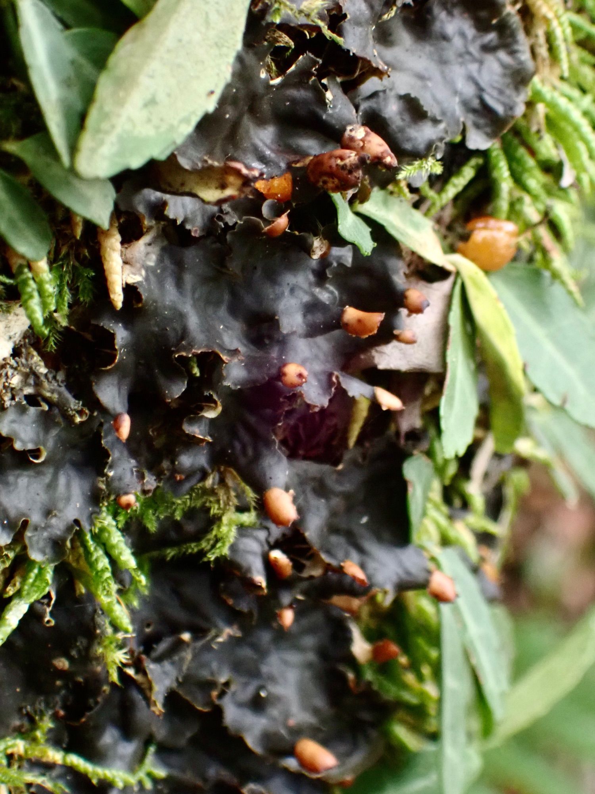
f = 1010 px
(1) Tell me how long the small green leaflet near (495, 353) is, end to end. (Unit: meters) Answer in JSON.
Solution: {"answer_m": 0.024}
